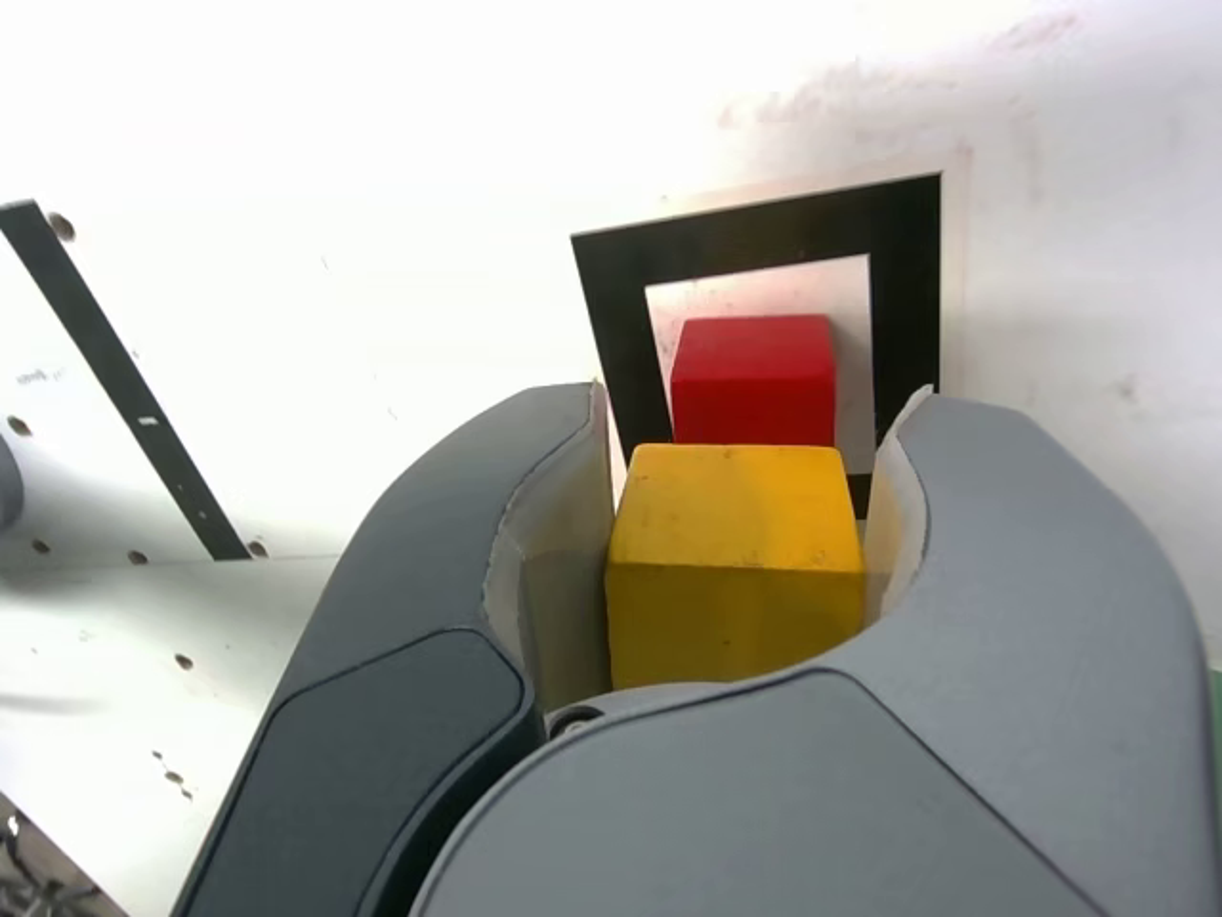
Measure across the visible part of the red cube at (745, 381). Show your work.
Actual span ~ 3.8 cm
Edge pixels: (671, 381), (835, 381)
Span in pixels = 835 - 671 = 164 px
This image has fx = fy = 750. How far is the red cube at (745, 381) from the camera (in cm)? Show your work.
Distance from the camera = focal length * actual span / span in pixels = 750 * 3.8 / 164 = 17.4 cm
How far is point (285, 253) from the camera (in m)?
0.230
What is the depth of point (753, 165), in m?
0.191
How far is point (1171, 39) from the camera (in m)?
0.161
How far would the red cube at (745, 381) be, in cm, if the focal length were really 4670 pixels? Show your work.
Distance from the camera = focal length * actual span / span in pixels = 4670 * 3.8 / 164 = 108.2 cm
